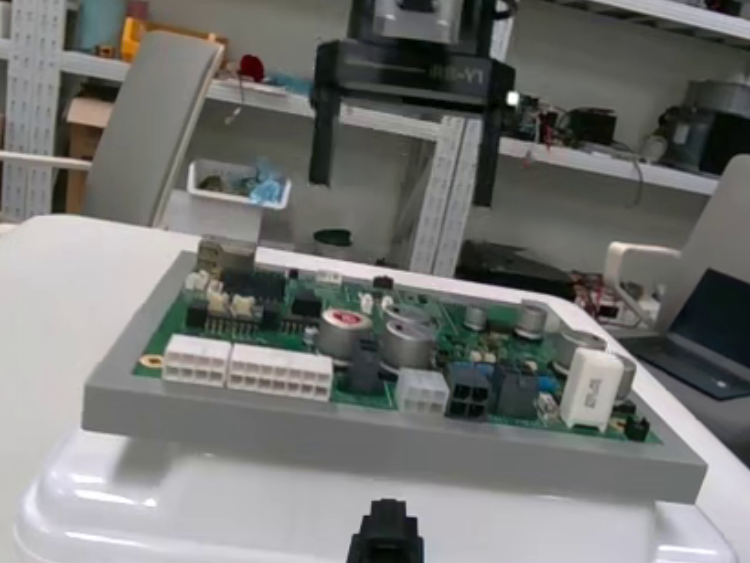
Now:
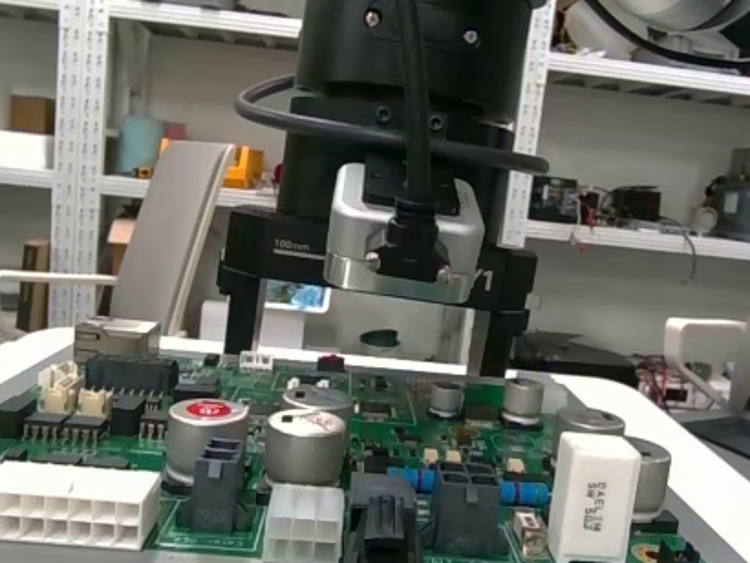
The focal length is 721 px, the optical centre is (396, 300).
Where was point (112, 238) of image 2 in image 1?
[71, 117]
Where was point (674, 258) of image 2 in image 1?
[621, 183]
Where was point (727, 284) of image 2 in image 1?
[667, 211]
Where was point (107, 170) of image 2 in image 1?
[66, 46]
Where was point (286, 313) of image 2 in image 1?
[244, 207]
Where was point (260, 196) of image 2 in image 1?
[225, 87]
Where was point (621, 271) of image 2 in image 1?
[570, 191]
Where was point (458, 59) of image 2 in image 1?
moved
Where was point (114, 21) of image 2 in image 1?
out of view
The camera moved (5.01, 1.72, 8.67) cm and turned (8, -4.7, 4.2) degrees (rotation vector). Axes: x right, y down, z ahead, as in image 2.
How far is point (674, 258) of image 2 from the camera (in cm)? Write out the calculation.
Match in image 1: (621, 183)
Lens distortion: small
Without the rotation = (621, 183) rotated by (-8, 4.7, -4.2) degrees = (678, 264)
Parallax in y = 264 - 258 = 6 px, too small to triangulate
Depth by eye ≈ 302.7 cm
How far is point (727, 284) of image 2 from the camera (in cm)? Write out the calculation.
Match in image 1: (667, 211)
Lens distortion: small
Without the rotation = (667, 211) rotated by (-8, 4.7, -4.2) degrees = (730, 288)
Parallax in y = 288 - 284 = 4 px, too small to triangulate
Depth by eye ≈ 307.2 cm
